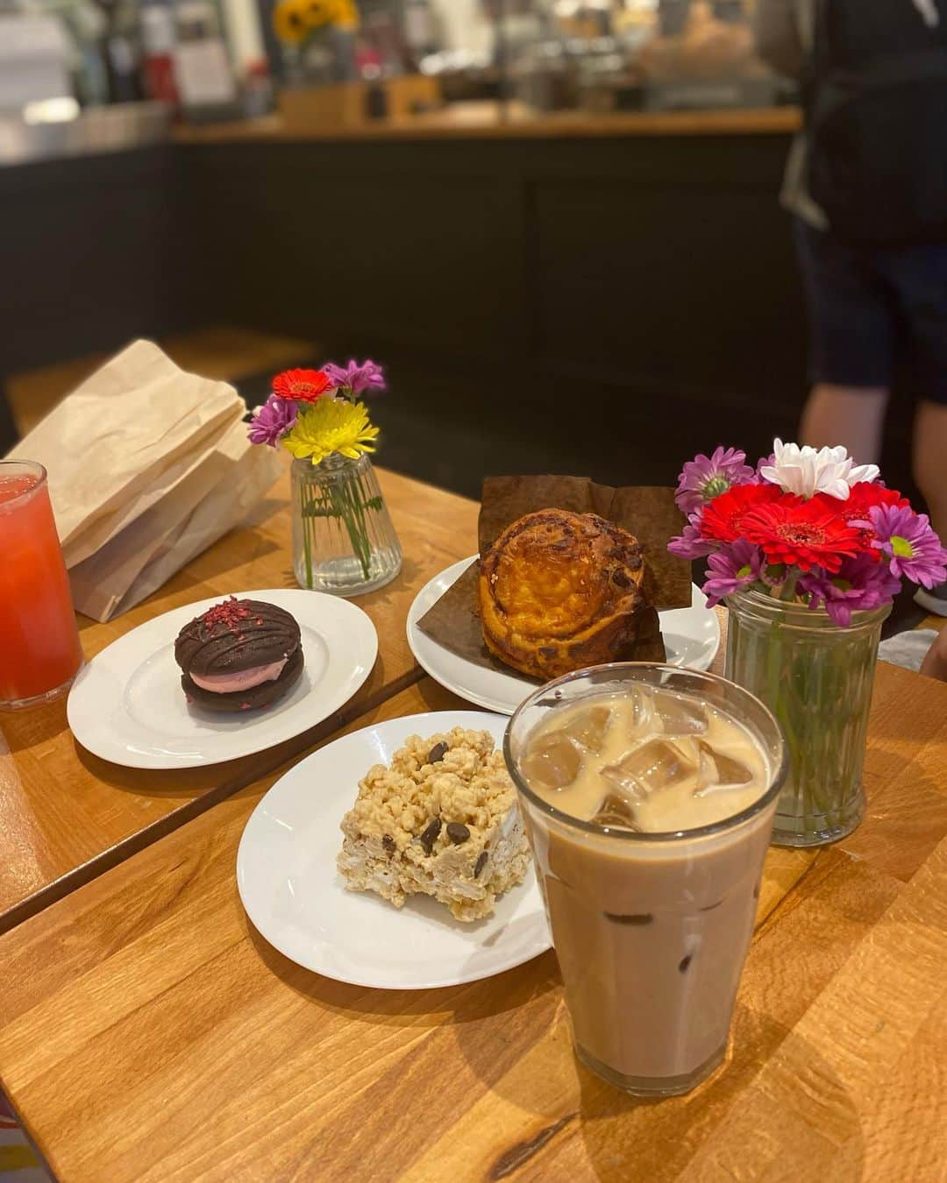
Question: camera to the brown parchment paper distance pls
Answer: Approximately 0.842 m.

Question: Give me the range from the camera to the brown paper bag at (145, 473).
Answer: Approximately 0.905 m.

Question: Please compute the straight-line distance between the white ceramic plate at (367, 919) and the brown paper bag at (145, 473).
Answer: Approximately 0.358 m.

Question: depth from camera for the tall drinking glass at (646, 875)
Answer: Approximately 0.539 m.

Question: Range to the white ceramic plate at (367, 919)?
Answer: Approximately 0.646 m.

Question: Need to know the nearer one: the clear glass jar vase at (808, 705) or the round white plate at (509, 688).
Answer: The clear glass jar vase.

